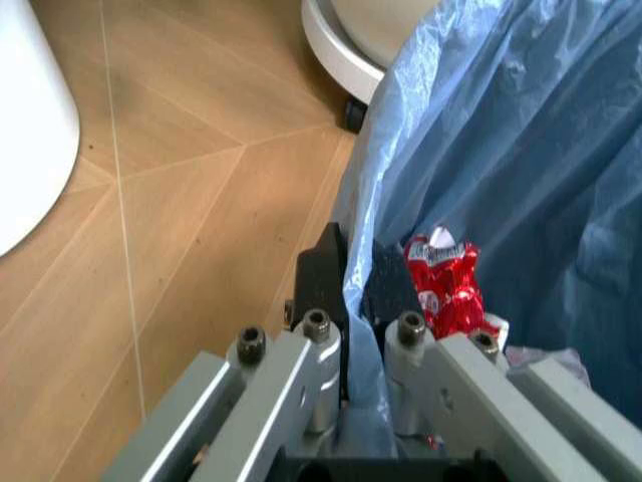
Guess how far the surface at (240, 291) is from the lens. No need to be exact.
~46 cm
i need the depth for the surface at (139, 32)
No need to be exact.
~61 cm
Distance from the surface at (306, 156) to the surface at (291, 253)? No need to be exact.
~15 cm
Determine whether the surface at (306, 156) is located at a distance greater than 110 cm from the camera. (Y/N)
N
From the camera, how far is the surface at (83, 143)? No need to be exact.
~50 cm
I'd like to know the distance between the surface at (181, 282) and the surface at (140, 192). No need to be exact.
~13 cm
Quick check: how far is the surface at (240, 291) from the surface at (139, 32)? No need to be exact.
~44 cm
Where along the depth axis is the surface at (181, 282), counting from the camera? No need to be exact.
~45 cm
